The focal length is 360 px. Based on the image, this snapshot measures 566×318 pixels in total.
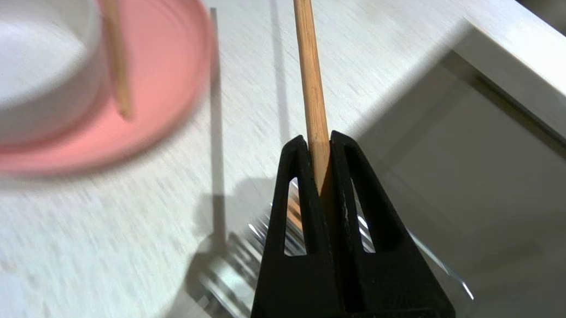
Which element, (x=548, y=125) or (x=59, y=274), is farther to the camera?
(x=548, y=125)

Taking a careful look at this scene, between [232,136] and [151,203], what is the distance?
0.228 feet

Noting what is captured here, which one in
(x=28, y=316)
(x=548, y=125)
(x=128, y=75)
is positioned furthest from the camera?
(x=548, y=125)

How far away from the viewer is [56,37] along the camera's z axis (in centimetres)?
25.3

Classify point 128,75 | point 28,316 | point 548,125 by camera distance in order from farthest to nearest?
point 548,125 → point 128,75 → point 28,316

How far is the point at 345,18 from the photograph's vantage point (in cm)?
34.0

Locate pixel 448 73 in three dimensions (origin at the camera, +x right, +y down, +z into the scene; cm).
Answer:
(22.0, -11.4, 46.7)

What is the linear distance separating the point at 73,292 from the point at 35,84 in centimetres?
13.8

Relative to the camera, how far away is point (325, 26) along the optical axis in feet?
1.08

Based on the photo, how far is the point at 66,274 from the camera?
19.2 cm

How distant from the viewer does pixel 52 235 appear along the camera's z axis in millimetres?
199

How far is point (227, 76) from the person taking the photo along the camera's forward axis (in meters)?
0.28

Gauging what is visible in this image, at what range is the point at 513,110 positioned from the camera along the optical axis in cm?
43.8

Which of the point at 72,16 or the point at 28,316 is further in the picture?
the point at 72,16

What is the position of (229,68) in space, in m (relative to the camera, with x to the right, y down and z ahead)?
(-0.042, -0.071, 0.281)

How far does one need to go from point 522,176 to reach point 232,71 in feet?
1.43

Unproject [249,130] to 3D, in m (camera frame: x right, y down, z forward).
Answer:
(-0.024, -0.021, 0.256)

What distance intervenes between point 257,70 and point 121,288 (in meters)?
0.18

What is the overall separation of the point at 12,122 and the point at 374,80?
25.6 cm

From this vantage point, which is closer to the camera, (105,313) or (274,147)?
(105,313)

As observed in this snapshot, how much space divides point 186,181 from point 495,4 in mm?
424

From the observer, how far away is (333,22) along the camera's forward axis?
1.095 feet

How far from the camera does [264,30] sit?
30.9cm
